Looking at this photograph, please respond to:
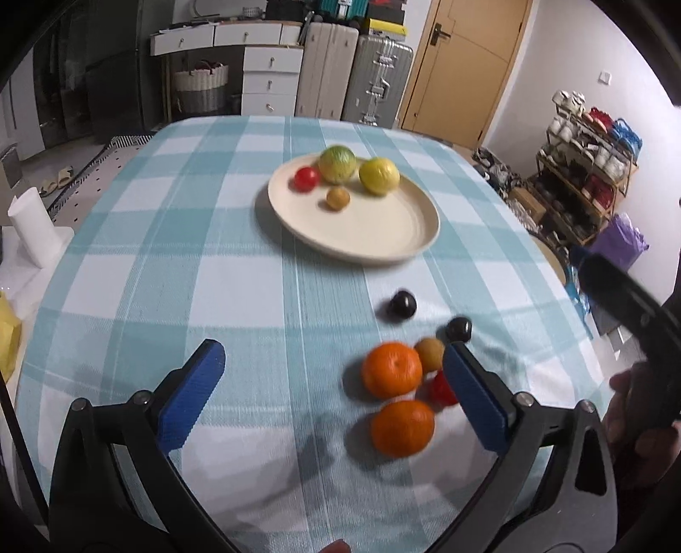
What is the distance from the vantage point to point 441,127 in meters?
2.021

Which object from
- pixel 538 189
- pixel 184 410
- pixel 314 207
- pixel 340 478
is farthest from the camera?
pixel 538 189

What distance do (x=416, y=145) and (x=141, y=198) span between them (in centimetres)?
53.3

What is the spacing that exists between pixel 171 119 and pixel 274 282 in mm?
1919

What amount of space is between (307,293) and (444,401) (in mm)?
140

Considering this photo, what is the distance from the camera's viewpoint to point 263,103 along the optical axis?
1364 mm

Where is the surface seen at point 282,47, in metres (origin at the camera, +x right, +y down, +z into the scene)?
(-0.296, -1.263, 1.094)

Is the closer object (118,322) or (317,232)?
(118,322)

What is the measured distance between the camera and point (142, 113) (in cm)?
118.1

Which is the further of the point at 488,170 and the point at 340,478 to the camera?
the point at 488,170

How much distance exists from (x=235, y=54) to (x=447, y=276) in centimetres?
182.0

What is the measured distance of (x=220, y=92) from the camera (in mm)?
1280

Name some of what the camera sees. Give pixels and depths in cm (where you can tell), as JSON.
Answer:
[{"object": "table", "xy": [179, 238], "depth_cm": 23.3}, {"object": "cream plate", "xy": [375, 238], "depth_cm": 27.8}, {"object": "white paper roll", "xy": [32, 226]}, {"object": "shoe rack", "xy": [588, 183]}]

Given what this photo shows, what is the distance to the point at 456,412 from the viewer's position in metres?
0.167

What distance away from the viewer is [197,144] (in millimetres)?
370

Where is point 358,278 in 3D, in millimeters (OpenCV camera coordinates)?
(22, 11, 240)

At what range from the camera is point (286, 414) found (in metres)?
0.153

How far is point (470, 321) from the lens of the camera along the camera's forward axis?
0.203 m
